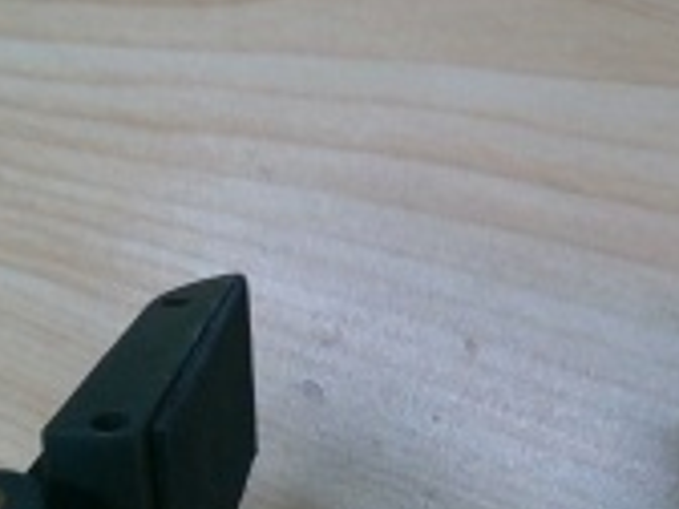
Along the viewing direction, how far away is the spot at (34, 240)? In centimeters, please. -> Around 14.6 centimeters
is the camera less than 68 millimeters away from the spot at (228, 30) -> No
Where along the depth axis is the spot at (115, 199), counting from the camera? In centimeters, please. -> Around 14.8 centimeters
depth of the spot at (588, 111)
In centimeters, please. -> Around 14.4 centimeters
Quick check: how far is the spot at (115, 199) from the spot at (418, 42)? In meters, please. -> Around 0.059 meters
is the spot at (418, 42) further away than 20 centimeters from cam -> No
